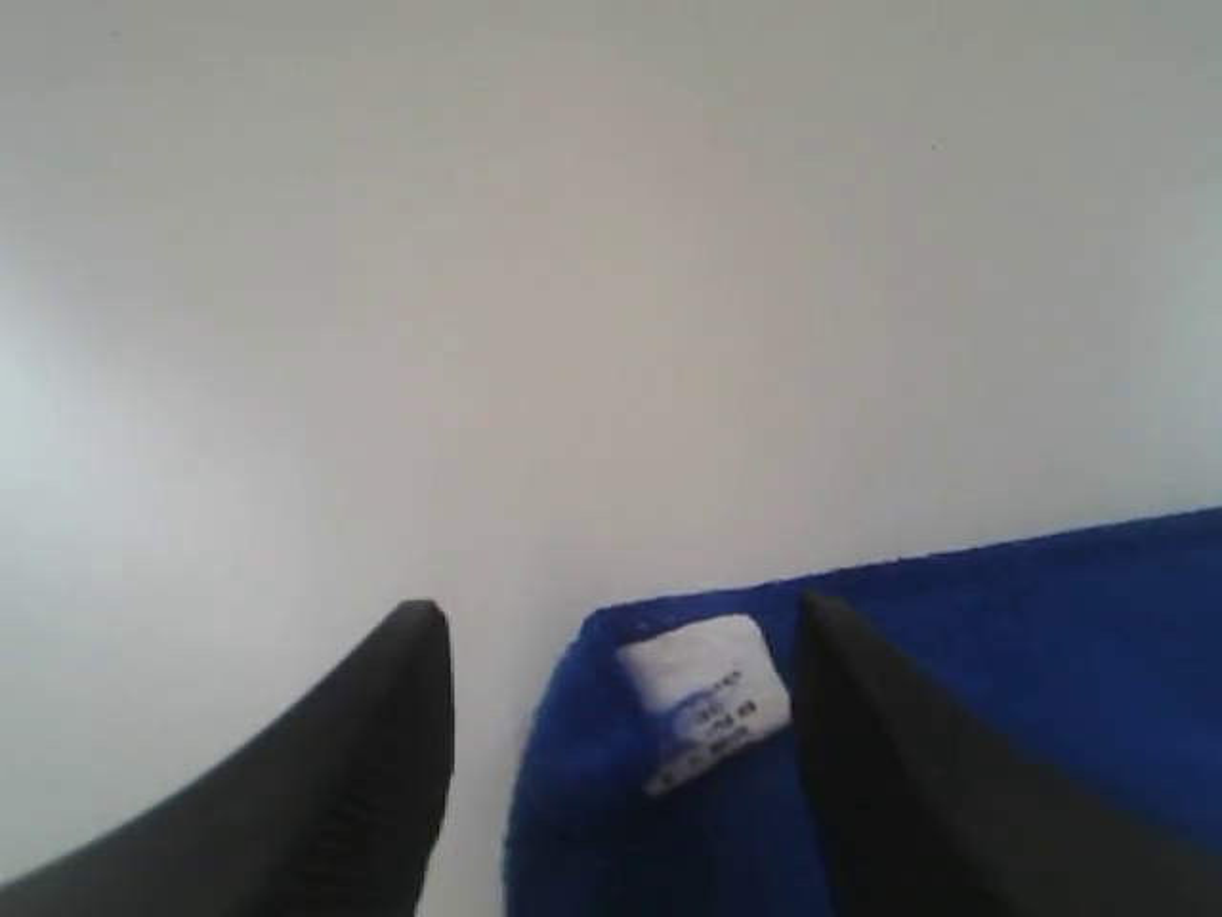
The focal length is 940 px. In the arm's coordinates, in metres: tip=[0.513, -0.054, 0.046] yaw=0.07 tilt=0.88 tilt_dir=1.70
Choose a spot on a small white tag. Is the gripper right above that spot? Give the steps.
Small white tag: at (707, 677)
Spot straight below the gripper: (633, 731)
Gap right in the image: about 0.012 m
Gap up in the image: about 0.009 m
Image right, in the arm's axes = (cos(yaw), sin(yaw)) = (cos(0.07), sin(0.07)) = (0.998, 0.070)
Image up, in the arm's axes = (-sin(yaw), cos(yaw)) = (-0.070, 0.998)
Move = gap right * image right + gap up * image up = 0.012 * (0.998, 0.070) + 0.009 * (-0.070, 0.998) = (0.011, 0.010) m
New position = tip + move = (0.513, -0.054) + (0.011, 0.010) = (0.524, -0.044) m
Distance to move = sqrt(0.011^2 + 0.010^2) = 0.015 m
Lined up (within 0.02 m)? 0.015 < 0.02, so yes
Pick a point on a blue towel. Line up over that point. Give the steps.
Blue towel: at (1079, 639)
Spot straight below the gripper: (633, 731)
Gap right in the image: about 0.074 m
Gap up in the image: about 0.016 m
Image right, in the arm's axes = (cos(yaw), sin(yaw)) = (cos(0.07), sin(0.07)) = (0.998, 0.070)
Image up, in the arm's axes = (-sin(yaw), cos(yaw)) = (-0.070, 0.998)
Move = gap right * image right + gap up * image up = 0.074 * (0.998, 0.070) + 0.016 * (-0.070, 0.998) = (0.073, 0.021) m
New position = tip + move = (0.513, -0.054) + (0.073, 0.021) = (0.586, -0.033) m
Distance to move = sqrt(0.073^2 + 0.021^2) = 0.076 m
Lined up to begin with (within 0.02 m)? 0.076 >= 0.02, so no
